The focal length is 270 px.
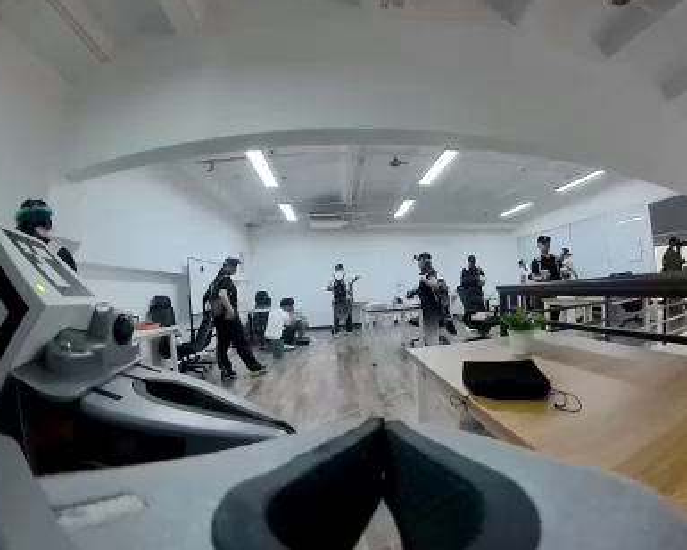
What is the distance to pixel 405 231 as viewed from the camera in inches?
221.28

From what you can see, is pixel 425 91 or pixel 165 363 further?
pixel 165 363

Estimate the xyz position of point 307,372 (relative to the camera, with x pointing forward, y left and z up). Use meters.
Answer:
(3.506, 0.497, -1.303)

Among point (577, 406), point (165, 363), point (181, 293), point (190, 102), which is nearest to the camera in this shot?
point (577, 406)

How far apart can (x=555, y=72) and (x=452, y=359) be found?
9.750 feet

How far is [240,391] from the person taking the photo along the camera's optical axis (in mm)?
2859

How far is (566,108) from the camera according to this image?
1.826 metres

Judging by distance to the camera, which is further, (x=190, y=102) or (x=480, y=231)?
(x=480, y=231)

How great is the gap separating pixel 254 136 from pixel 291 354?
3.618 m

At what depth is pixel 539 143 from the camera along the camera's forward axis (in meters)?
1.827

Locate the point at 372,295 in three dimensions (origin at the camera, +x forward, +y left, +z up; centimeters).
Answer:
(559.9, -59.5, -42.9)

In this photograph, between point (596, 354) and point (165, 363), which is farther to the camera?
point (165, 363)

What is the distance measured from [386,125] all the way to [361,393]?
8.082 ft

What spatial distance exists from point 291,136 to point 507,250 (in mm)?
5481

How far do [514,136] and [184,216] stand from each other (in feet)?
14.894

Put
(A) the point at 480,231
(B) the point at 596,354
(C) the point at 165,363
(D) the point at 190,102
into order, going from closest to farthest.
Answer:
(B) the point at 596,354 → (D) the point at 190,102 → (C) the point at 165,363 → (A) the point at 480,231

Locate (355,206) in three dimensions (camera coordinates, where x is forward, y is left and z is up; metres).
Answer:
(5.535, -0.246, 1.437)

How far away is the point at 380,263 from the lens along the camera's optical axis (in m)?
5.628

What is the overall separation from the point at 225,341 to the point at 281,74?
2.962 m

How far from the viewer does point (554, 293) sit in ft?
4.230

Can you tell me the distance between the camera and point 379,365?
3568 millimetres

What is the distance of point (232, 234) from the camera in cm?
564.3

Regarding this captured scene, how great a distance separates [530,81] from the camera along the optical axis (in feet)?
5.871
